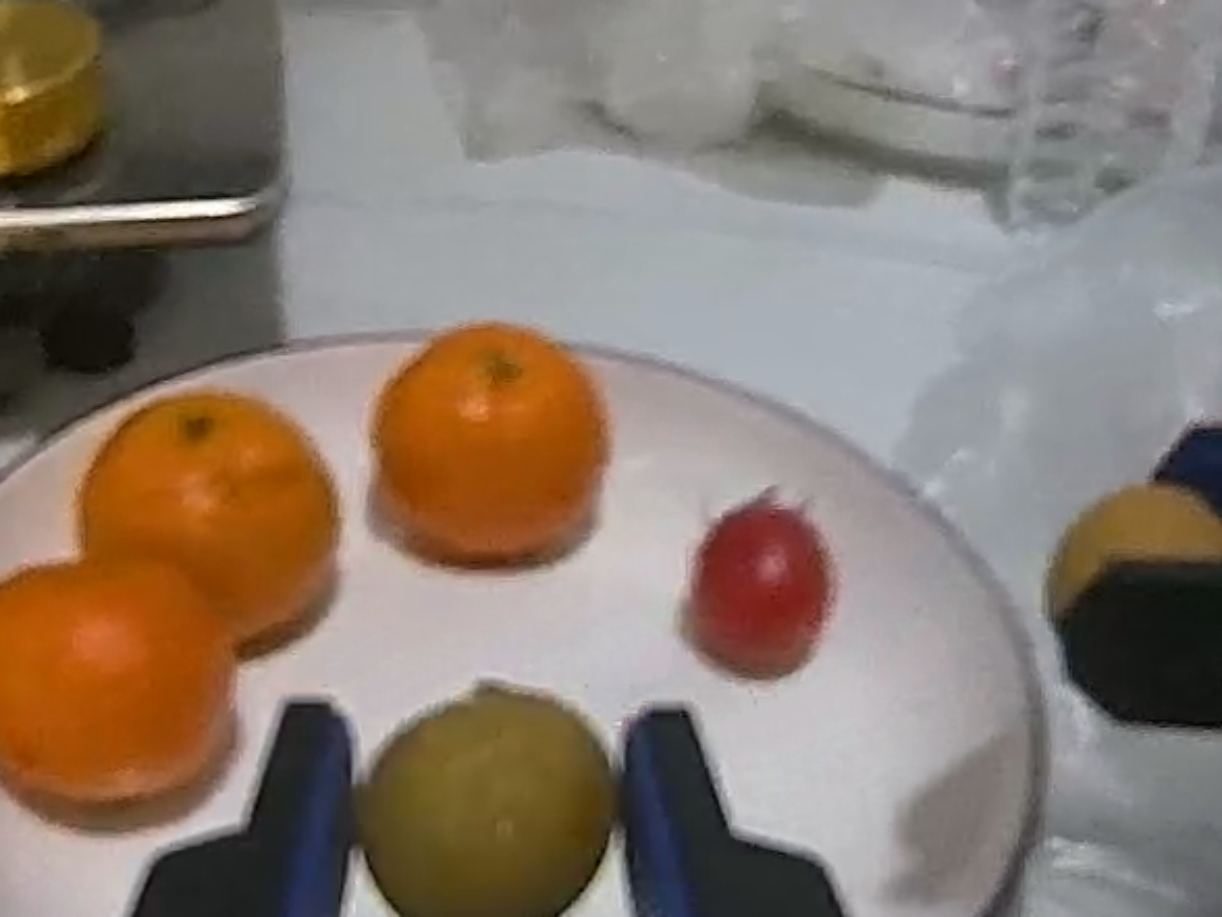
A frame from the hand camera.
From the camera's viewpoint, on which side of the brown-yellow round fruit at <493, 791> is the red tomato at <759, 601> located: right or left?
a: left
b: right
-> b
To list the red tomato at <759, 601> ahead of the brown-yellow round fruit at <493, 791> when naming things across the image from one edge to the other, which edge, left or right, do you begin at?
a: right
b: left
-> a
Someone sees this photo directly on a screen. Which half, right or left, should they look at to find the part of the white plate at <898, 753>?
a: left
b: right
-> b
